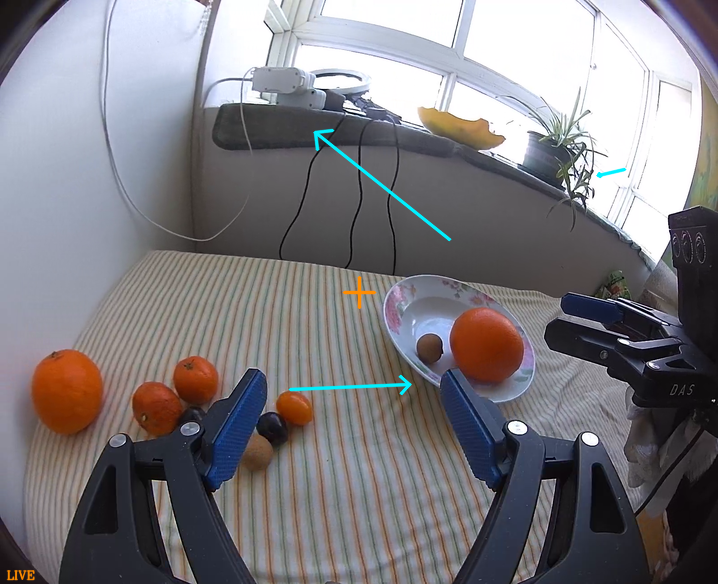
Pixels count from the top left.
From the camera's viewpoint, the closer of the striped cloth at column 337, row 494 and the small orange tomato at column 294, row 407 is the striped cloth.
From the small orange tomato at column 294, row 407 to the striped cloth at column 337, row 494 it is 7 centimeters.
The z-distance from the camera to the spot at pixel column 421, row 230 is 51 centimeters.
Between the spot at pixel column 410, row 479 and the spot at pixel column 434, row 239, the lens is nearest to the spot at pixel column 410, row 479.
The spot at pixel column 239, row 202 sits 44 centimeters from the camera.
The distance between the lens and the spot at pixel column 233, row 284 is 29 centimeters.
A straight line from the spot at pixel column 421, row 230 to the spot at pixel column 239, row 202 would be 34 centimeters long.
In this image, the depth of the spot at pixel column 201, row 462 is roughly 6 centimeters.
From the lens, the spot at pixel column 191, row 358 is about 18 centimeters away.
